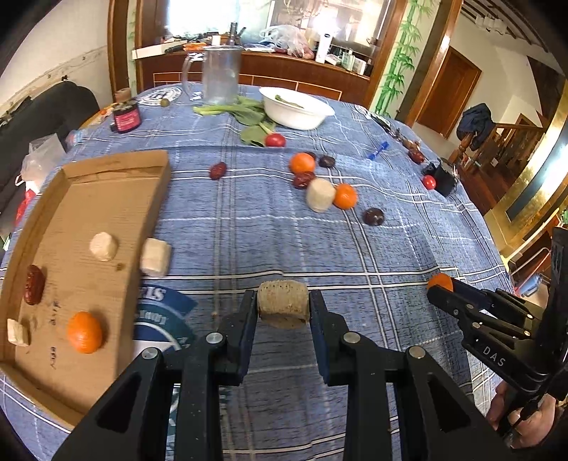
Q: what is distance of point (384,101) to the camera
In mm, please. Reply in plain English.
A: From the lens, point (384,101) is about 907 millimetres away.
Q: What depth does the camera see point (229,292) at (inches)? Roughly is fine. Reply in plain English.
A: Point (229,292) has a depth from the camera of 7 inches.
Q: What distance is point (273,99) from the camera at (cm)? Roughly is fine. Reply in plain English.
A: From the viewpoint of this photo, point (273,99) is 32 centimetres away.
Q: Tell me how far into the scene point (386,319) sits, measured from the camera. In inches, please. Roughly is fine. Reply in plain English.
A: In camera coordinates, point (386,319) has a depth of 8 inches.
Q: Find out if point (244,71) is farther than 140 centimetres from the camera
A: Nope
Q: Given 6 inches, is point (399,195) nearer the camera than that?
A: Nope
